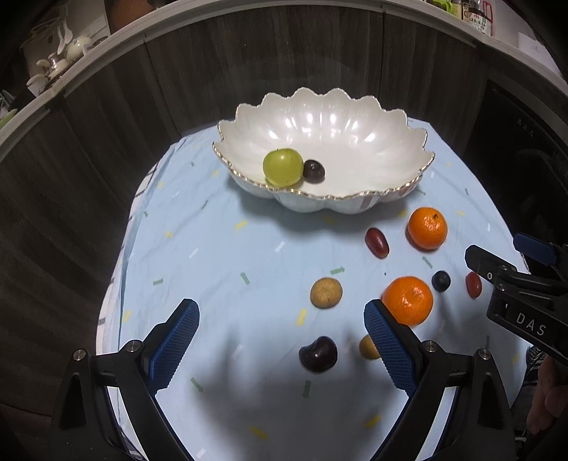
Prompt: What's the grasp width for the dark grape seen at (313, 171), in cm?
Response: 2.7 cm

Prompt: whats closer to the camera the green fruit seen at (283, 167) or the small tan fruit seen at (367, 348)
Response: The small tan fruit

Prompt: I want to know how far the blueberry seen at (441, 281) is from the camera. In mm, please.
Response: 170 mm

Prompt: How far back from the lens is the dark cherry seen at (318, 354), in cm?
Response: 14.2 cm

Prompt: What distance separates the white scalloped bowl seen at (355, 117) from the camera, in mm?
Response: 311 mm

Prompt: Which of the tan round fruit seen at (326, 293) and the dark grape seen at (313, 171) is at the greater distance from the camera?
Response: The dark grape

